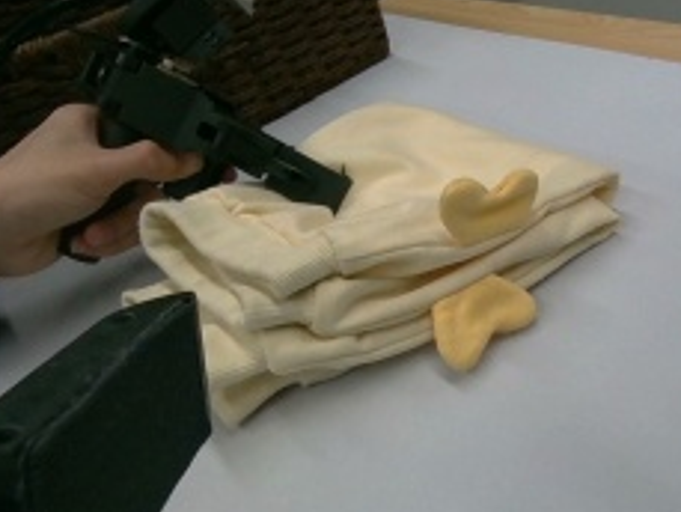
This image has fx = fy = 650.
### Give me the depth of the spot at pixel (22, 421). I need it in centimetres.
6.7 cm

### Along the viewing direction, how far away is the spot at pixel (617, 266)? I need it in centimetres.
26.8 cm

### Depth estimate for the spot at pixel (542, 218), please. I need it in centimetres.
27.1 cm

### Answer this for the image: the spot at pixel (465, 322) closer to the camera than the spot at pixel (554, 16)? True or false?
true

### what's the gap in depth from the spot at pixel (587, 486) to the spot at pixel (628, 87)
I need it in centimetres.
18.5 cm

### Could you tell me how far apart the spot at pixel (465, 322) and the spot at pixel (22, 421) really are? I need it in centimetres.
20.6 cm

### What's the 3D distance the spot at pixel (628, 87) to the spot at pixel (554, 16)? I need it in centimetres.
20.1 cm

